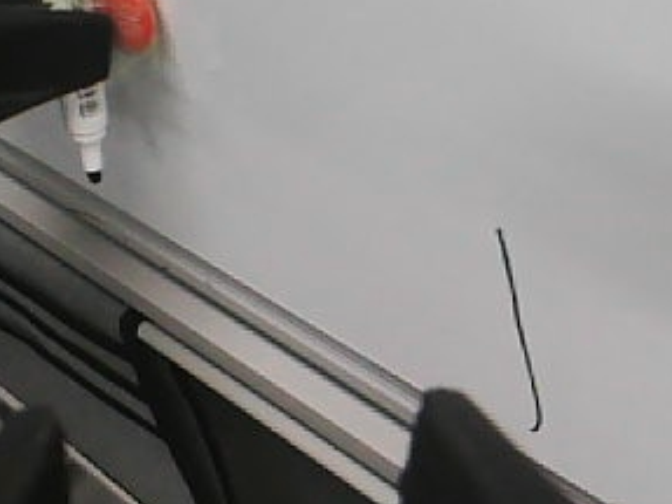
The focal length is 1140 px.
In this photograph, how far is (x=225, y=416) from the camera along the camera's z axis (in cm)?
63.3

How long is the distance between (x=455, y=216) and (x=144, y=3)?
0.11 m

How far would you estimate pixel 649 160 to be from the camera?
252 mm

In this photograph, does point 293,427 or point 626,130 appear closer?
point 626,130

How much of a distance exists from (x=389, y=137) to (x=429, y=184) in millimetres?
17

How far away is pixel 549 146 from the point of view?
0.27 meters

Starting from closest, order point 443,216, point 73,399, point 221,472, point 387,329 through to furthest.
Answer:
1. point 443,216
2. point 387,329
3. point 221,472
4. point 73,399

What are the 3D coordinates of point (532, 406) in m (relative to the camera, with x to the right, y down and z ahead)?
(0.059, 0.046, 0.355)

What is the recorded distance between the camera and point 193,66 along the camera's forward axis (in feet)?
1.15

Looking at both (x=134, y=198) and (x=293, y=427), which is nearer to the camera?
(x=134, y=198)

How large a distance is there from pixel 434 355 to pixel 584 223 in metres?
0.11

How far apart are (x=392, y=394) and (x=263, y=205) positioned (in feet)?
0.28

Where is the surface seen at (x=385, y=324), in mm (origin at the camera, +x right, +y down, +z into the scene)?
(16, 24, 383)

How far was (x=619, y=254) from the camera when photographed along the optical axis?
0.28 metres

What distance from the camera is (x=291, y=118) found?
33.3 centimetres

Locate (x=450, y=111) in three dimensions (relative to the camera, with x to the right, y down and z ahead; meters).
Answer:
(0.028, -0.035, 0.282)

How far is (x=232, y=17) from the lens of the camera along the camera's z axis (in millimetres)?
317

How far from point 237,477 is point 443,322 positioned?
375mm

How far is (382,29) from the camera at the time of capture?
0.911ft

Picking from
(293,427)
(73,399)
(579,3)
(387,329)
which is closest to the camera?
(579,3)

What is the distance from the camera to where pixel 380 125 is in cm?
30.6

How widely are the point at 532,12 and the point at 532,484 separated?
164mm

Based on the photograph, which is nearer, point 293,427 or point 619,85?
point 619,85
